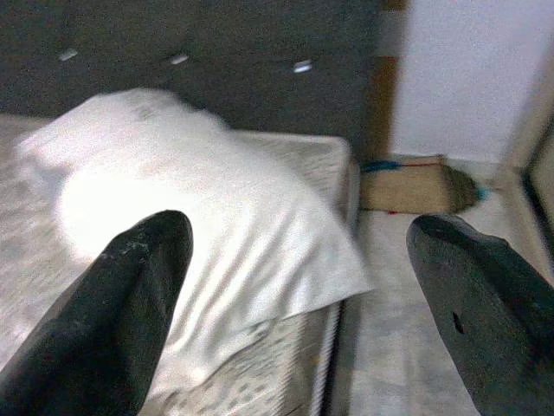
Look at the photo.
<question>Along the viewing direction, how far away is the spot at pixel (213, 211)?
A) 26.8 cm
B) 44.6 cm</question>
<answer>B) 44.6 cm</answer>
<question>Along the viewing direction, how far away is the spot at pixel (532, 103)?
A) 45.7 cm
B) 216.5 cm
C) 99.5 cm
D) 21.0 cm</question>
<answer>C) 99.5 cm</answer>
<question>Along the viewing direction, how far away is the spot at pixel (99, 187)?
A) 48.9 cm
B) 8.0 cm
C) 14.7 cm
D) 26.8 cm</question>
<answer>A) 48.9 cm</answer>
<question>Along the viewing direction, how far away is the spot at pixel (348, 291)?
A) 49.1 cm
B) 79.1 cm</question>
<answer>A) 49.1 cm</answer>
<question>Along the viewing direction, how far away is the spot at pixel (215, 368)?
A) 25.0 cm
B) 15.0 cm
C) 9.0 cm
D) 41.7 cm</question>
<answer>D) 41.7 cm</answer>
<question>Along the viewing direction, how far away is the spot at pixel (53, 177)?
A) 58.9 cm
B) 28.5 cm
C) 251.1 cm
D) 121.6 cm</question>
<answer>A) 58.9 cm</answer>
